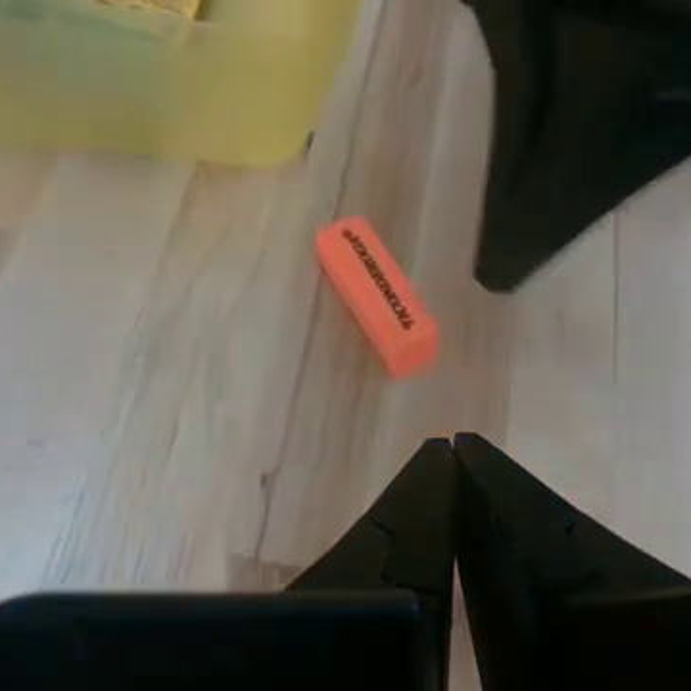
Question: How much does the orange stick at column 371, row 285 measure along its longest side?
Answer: 6 cm

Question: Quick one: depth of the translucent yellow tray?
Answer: 19 cm

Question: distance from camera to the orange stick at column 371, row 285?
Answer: 22 cm

